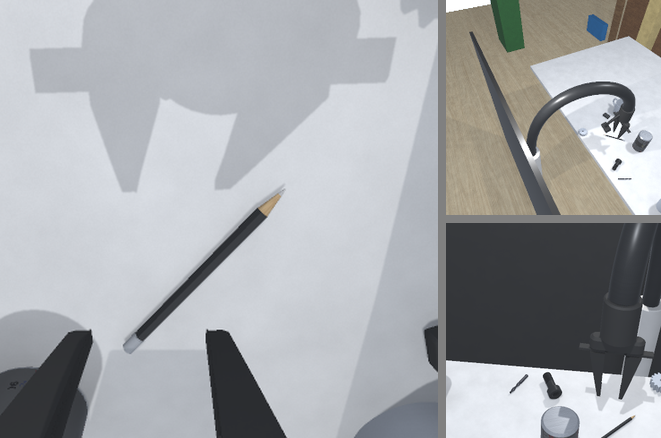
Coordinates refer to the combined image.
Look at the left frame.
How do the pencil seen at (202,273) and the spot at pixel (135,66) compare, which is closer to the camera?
The spot at pixel (135,66)
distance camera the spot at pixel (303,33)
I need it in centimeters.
14.9 centimeters
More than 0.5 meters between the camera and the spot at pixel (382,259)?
No
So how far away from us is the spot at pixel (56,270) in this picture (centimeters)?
17.3 centimeters
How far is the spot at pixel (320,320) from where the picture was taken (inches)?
8.1 inches
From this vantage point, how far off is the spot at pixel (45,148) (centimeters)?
14.9 centimeters
